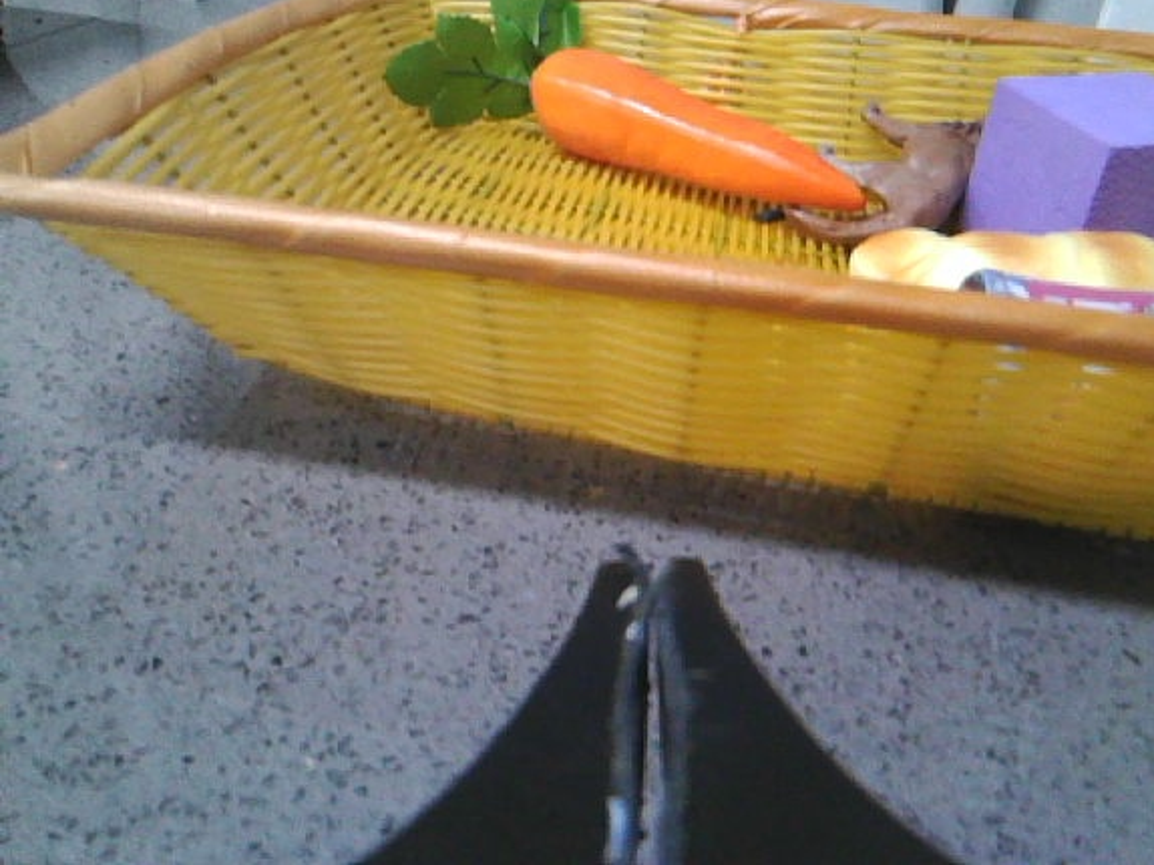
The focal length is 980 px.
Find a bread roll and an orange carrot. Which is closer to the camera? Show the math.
Bread roll: pixel (917, 256), depth ≈ 29.2 cm
Orange carrot: pixel (606, 109), depth ≈ 38.0 cm
Compare the depths: 29.2 < 38.0
Closer: bread roll
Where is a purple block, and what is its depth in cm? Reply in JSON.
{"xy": [1110, 151], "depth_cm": 29.8}
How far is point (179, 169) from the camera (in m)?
0.265
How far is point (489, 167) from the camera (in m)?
0.393
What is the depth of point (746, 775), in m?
0.071
